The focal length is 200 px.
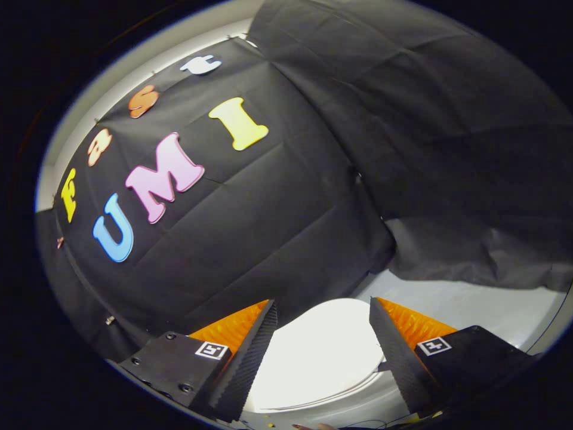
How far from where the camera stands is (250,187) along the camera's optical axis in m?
0.758

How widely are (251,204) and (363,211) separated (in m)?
0.500

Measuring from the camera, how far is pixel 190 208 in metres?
0.739

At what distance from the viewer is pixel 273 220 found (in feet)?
2.533

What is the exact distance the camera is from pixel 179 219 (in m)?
0.738

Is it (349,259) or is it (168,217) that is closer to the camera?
(168,217)

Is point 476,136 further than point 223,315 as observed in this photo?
No

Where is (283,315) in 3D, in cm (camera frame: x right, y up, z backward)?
(-3.3, -53.1, -80.1)

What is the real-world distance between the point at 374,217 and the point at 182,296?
1027 millimetres

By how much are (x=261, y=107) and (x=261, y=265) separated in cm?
77.0

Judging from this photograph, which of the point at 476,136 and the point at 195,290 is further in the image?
the point at 195,290

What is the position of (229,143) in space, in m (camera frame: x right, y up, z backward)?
(-0.247, 0.337, -0.740)

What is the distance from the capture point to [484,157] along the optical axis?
310 millimetres

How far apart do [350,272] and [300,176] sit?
0.542m

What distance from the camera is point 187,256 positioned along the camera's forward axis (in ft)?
2.452

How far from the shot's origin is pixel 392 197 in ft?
2.528

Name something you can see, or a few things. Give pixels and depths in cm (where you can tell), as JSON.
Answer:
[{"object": "plain white wall strip", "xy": [133, 65]}, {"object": "smooth pale grey floor", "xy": [473, 304], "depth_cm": 33.8}, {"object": "creased black cloth wall", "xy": [270, 215], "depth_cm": 77.1}, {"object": "closed toilet lid", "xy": [318, 358]}]

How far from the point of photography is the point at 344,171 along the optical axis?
0.815 m
